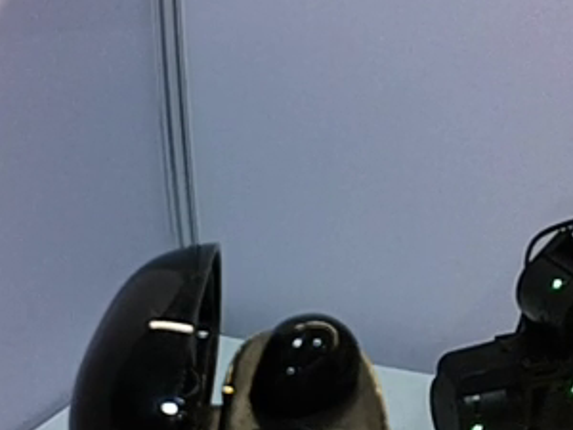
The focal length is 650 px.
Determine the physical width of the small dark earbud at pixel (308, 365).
0.015 metres
